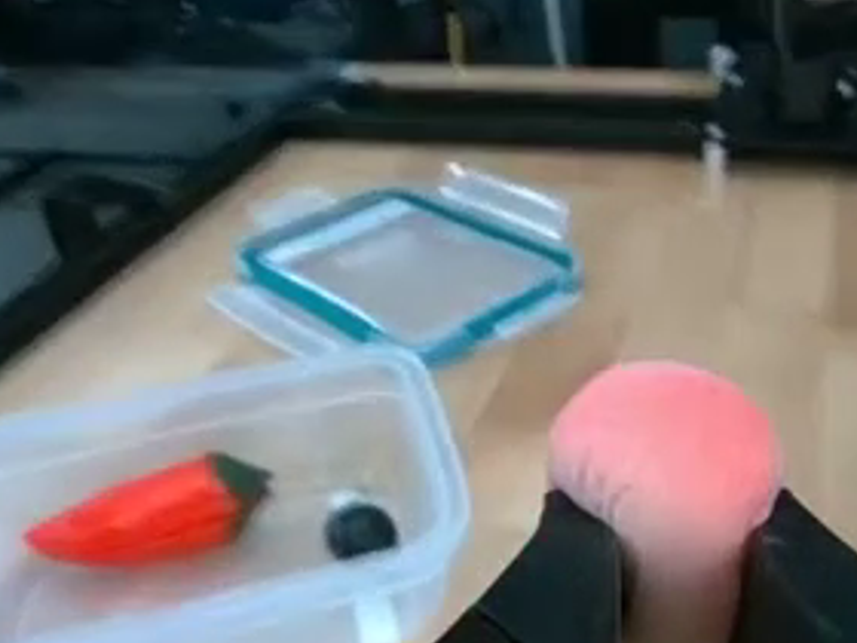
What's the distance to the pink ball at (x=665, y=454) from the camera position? 9.4 centimeters
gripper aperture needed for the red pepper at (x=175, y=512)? 3.0 centimeters
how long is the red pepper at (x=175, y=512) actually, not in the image 7.9 centimeters
